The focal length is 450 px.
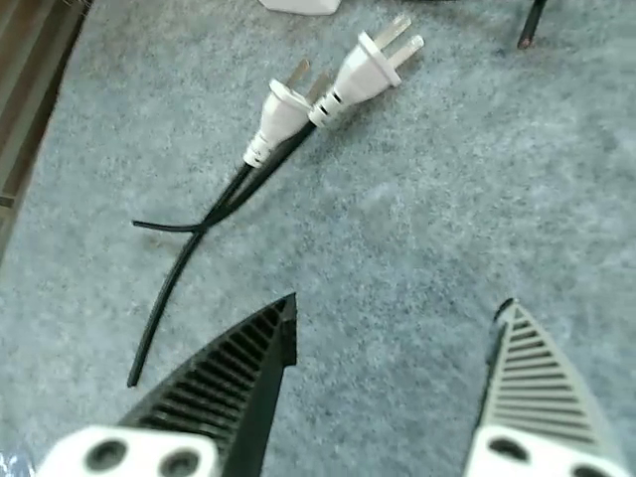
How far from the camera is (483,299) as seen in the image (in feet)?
0.457

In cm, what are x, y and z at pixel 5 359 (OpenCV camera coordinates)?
(-20.6, 7.9, 29.7)

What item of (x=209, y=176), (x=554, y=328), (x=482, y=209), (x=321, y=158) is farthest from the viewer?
(x=209, y=176)

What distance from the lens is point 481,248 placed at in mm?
144

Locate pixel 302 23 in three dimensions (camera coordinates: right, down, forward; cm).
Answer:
(-0.7, -10.6, 22.0)

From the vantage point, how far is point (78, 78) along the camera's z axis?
348 millimetres

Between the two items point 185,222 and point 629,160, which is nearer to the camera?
point 629,160

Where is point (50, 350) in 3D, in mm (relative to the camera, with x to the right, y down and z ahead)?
(-160, 66, 269)

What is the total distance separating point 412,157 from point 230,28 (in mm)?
150

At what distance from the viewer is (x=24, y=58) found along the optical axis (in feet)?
1.228

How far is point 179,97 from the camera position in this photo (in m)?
0.263

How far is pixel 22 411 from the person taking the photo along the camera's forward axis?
26.8cm

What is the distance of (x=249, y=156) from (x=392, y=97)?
67 millimetres

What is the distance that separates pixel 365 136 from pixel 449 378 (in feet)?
0.317

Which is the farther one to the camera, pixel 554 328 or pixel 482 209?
pixel 482 209

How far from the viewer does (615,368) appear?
0.116 metres

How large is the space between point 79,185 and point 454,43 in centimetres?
25.2

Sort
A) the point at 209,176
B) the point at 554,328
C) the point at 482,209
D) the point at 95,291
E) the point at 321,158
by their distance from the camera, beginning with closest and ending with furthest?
the point at 554,328, the point at 482,209, the point at 321,158, the point at 209,176, the point at 95,291

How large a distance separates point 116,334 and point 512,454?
215 mm

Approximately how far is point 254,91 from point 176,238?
8.5 cm

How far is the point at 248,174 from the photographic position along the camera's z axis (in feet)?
0.687

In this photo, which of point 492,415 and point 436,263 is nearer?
point 492,415

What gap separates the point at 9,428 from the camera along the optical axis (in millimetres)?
272
